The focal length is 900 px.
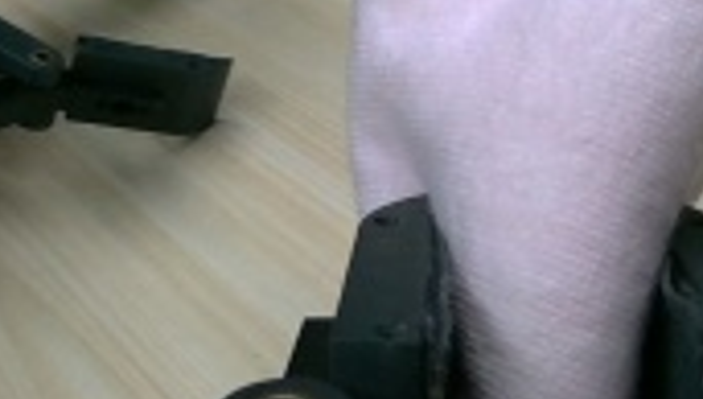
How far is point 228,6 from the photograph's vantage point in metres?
0.286

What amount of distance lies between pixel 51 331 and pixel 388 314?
174 millimetres

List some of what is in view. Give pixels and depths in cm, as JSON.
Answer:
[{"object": "pale pink sock", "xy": [577, 71], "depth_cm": 8.3}]

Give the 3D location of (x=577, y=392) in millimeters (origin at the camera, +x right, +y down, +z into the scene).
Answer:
(21, 18, 81)

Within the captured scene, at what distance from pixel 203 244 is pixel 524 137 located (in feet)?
0.502

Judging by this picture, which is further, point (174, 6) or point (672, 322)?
point (174, 6)

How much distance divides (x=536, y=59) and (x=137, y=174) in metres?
0.183

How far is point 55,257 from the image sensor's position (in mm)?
246

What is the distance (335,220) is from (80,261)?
0.071 meters

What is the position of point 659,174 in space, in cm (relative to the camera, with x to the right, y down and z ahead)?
(2.9, -0.2, 8.1)

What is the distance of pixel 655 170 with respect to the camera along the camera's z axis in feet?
0.266

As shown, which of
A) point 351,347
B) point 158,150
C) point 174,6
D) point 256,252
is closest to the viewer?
point 351,347

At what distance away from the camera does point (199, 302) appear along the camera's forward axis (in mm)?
217

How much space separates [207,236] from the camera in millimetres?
229

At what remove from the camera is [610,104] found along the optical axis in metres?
0.081

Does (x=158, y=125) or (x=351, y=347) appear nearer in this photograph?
(x=351, y=347)

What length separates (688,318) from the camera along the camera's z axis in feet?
0.242

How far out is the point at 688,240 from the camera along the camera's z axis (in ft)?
0.280
